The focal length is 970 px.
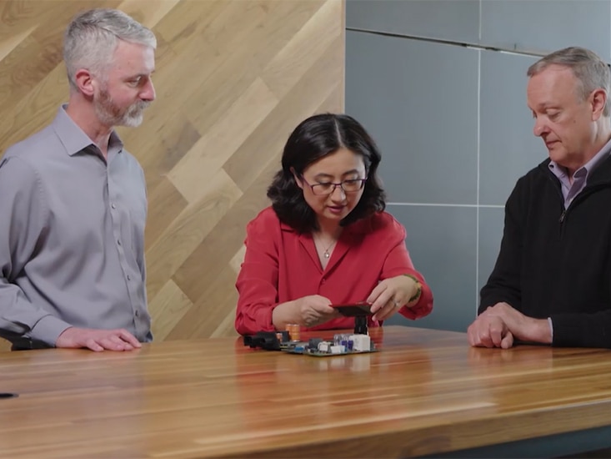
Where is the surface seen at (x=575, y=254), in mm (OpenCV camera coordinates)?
(717, 65, 2568)

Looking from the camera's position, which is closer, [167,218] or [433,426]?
[433,426]

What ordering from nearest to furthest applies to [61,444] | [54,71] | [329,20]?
[61,444] < [54,71] < [329,20]

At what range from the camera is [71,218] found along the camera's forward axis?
8.73ft

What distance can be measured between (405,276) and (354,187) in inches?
11.8

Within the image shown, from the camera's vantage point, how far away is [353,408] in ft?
5.10

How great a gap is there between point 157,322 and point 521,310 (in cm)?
152

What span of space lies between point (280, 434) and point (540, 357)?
3.49 feet

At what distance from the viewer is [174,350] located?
7.71ft

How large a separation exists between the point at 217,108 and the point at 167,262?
646 millimetres

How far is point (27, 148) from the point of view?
8.88 feet

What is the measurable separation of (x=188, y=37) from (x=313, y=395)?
237 cm

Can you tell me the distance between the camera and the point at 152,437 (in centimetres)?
132

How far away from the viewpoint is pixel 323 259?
9.48ft

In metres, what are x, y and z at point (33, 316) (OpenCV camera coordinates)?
(-0.69, 0.22, 2.47)

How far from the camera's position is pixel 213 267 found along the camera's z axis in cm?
386

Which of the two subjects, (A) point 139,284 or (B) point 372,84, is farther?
(B) point 372,84

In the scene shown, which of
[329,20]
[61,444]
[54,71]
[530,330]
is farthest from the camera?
[329,20]

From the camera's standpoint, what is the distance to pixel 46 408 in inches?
60.8

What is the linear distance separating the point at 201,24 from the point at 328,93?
2.20ft

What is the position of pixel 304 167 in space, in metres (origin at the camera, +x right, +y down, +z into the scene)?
(0.00, -0.18, 2.80)

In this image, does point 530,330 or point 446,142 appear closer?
point 530,330

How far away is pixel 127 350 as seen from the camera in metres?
2.34
